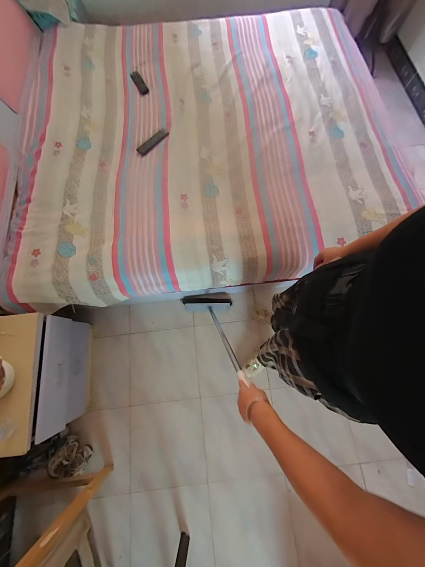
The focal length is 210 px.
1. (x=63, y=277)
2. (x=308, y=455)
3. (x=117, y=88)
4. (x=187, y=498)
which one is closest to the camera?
(x=308, y=455)

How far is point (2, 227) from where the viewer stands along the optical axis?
3.301 ft

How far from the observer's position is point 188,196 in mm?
998

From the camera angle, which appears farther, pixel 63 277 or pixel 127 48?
pixel 127 48

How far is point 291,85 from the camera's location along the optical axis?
116.3 cm

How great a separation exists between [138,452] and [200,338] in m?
0.670

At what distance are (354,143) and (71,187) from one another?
1.404m

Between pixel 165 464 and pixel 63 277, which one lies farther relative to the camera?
pixel 165 464

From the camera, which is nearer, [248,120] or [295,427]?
[248,120]

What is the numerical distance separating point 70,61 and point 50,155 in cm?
70.3

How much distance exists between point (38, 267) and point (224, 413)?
114.7 cm

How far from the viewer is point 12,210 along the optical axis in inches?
39.76

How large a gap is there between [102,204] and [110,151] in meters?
0.300

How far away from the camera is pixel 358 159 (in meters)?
1.029

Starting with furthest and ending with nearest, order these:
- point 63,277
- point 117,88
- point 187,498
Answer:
point 117,88
point 187,498
point 63,277

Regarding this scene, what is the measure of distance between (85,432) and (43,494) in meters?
0.344

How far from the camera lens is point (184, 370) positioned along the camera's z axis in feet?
4.029

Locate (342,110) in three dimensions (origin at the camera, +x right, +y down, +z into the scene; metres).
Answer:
(0.694, -0.928, 1.137)

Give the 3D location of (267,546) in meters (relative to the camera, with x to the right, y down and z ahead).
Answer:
(0.257, 1.220, 0.986)

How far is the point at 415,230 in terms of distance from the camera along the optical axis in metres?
0.293

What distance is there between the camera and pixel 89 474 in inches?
41.60

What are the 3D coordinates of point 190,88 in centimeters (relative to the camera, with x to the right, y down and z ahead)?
(-12.0, -107.9, 117.7)

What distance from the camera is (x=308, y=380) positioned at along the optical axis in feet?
1.452
